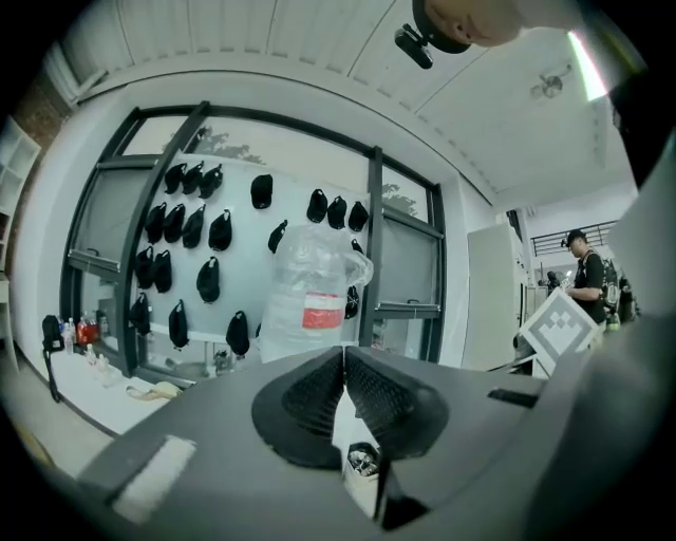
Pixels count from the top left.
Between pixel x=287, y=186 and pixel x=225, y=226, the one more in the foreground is pixel x=225, y=226.
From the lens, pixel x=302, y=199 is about 108.6 cm away.
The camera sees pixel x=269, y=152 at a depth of 103.2 cm.
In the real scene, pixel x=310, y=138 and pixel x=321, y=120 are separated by 19.4 cm, point to point.
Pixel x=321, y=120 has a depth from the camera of 109.8 cm.
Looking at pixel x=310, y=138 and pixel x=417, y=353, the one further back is pixel x=417, y=353.
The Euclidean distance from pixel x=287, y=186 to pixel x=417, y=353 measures 199.0 cm.
